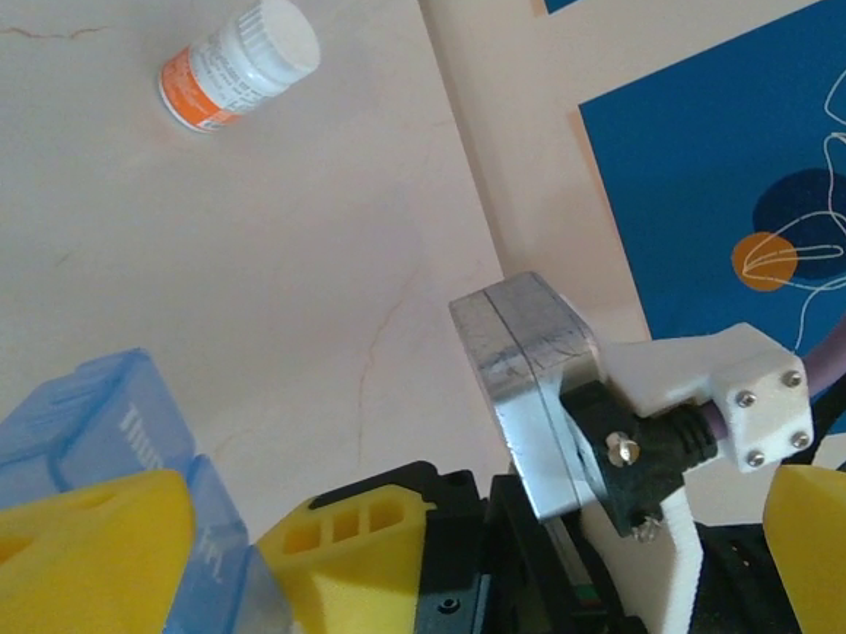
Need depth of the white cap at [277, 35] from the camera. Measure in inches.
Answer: 11.0 in
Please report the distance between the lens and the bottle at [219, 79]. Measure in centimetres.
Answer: 29.2 cm
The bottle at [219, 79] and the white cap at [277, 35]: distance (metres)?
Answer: 0.040 m
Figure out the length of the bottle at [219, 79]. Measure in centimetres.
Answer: 8.8 cm
